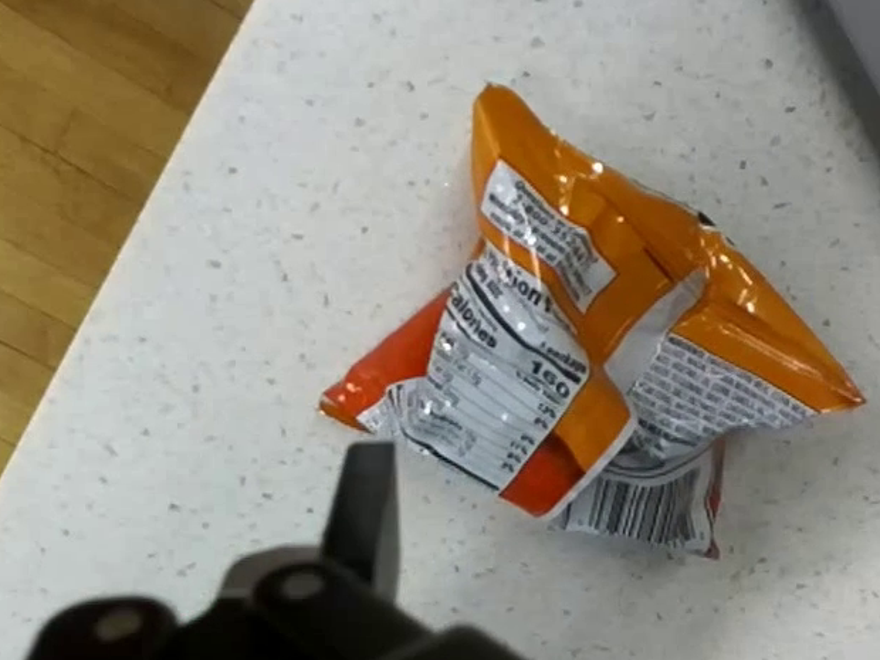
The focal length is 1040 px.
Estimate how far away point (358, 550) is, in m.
0.127
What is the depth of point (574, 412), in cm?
24.4
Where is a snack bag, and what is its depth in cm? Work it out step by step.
Location: (608, 345)
Opposite edges: (532, 512), (689, 210)
Apparent size = sqrt((689 - 532)^2 + (512 - 210)^2) = 340 px
True size ≈ 8.5 cm
Distance = focal length * true size / apparent size = 1040 * 8.5 / 340 = 26.0 cm
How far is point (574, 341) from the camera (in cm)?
23.3
